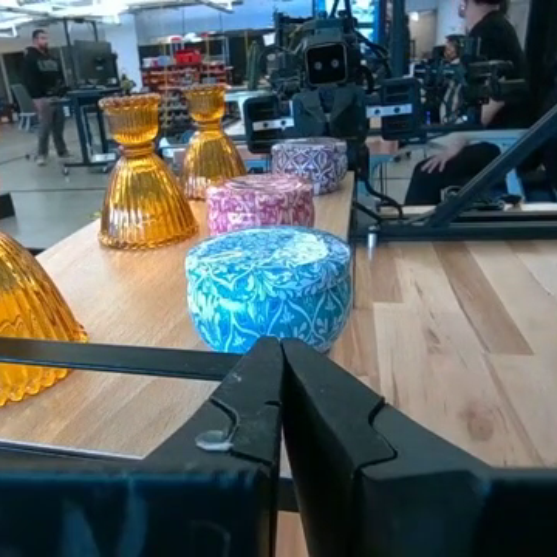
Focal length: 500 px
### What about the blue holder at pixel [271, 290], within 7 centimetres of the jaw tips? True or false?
true

